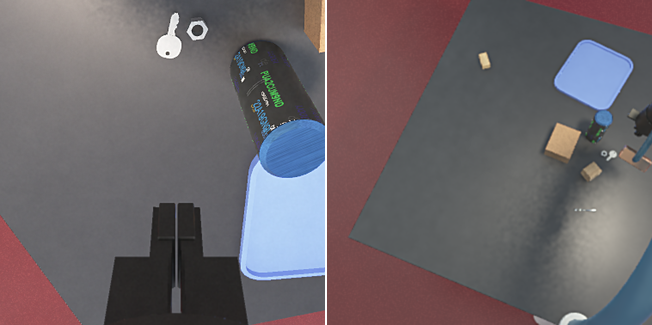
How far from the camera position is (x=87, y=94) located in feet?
1.38

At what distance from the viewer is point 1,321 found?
6.930 ft

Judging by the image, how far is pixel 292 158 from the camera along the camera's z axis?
0.31 metres

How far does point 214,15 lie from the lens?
37.7cm

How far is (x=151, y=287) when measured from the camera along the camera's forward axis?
13.0 centimetres

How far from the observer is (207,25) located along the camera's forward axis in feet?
1.26

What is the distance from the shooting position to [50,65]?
400 millimetres

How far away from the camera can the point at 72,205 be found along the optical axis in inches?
20.18

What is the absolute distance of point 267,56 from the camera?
365mm
